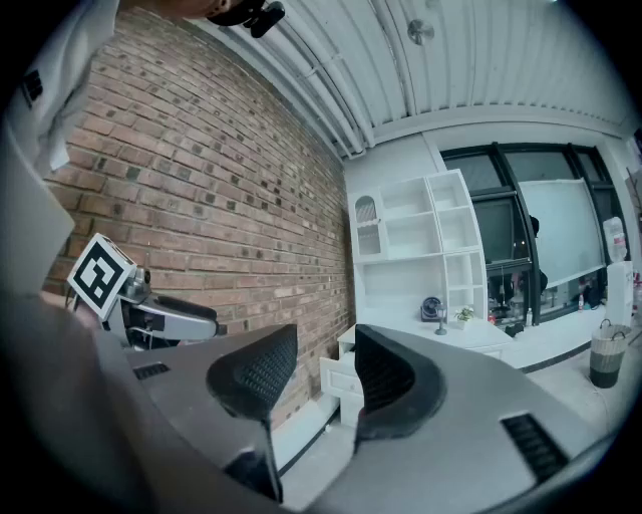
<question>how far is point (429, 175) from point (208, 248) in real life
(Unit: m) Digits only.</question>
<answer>1.510</answer>
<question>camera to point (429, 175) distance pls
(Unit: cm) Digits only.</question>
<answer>100.2</answer>
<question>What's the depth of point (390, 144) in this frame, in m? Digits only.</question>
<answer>1.530</answer>
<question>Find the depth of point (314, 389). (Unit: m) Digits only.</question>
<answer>0.822</answer>
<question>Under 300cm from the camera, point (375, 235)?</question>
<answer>yes</answer>
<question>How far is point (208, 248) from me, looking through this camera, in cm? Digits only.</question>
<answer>46.0</answer>
